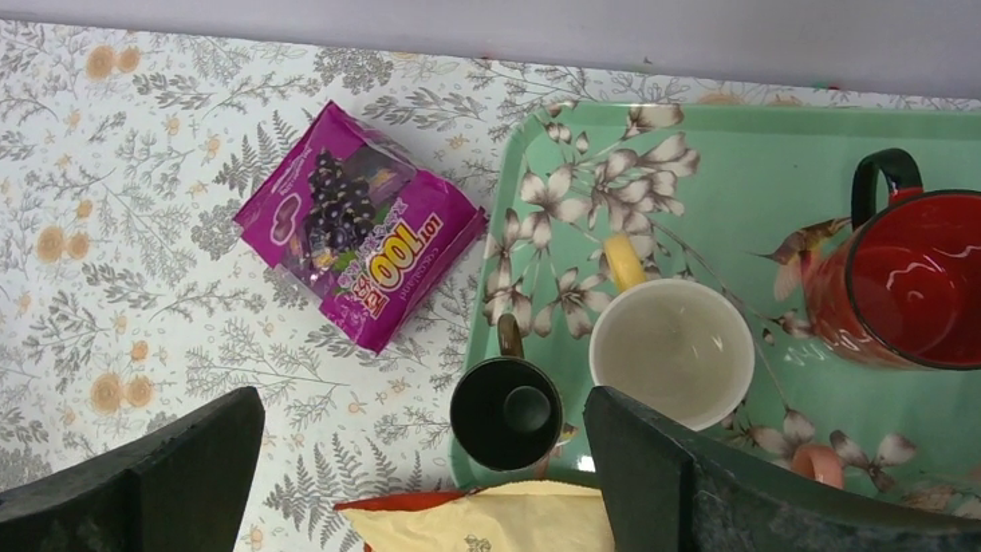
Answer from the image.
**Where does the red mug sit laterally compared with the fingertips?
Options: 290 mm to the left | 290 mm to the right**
290 mm to the right

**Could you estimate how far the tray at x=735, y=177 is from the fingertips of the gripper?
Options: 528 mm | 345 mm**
345 mm

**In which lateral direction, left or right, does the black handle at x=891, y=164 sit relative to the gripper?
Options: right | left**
right

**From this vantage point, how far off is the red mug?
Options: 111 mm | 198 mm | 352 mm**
352 mm

